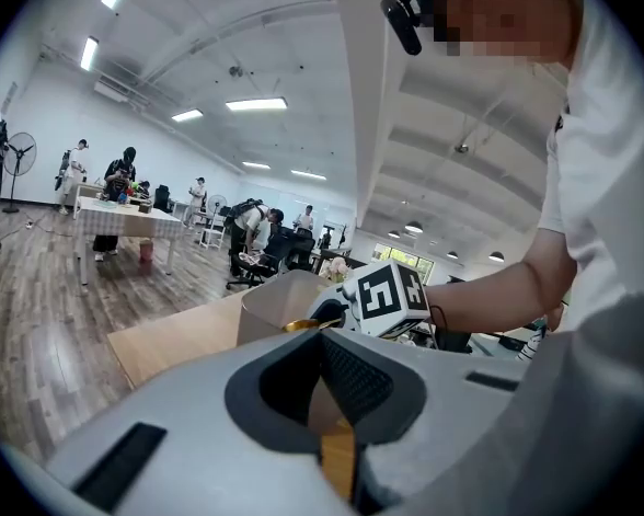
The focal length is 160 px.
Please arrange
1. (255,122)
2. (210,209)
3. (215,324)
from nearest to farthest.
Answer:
1. (215,324)
2. (255,122)
3. (210,209)

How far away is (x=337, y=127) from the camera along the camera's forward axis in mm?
3112

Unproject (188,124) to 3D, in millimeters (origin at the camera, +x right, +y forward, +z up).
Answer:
(-3835, 3093, 3854)

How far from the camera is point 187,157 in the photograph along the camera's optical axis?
377.3cm

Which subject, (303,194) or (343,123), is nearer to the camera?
(343,123)

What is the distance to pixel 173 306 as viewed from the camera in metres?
1.28

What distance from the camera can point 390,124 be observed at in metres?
2.56

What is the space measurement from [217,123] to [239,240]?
4.22 m

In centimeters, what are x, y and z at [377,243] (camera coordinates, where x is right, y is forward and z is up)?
(189.6, 551.0, 48.0)

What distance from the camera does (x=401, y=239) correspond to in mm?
5449

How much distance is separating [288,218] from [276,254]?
126.94 inches

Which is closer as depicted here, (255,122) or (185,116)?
(185,116)

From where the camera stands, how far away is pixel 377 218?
5505 mm

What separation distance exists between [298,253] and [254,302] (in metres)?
2.69

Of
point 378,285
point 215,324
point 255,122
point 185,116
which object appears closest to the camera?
point 378,285

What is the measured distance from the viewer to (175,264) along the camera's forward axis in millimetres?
2034

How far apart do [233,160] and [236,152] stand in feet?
1.01

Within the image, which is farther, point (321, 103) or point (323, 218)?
point (323, 218)

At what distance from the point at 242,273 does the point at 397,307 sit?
273.1cm

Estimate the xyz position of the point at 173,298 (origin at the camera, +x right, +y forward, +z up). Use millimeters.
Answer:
(-1579, 1381, -456)

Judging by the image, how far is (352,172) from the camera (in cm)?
508.1

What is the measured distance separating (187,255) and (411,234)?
6351 millimetres

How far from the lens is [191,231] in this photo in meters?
4.04
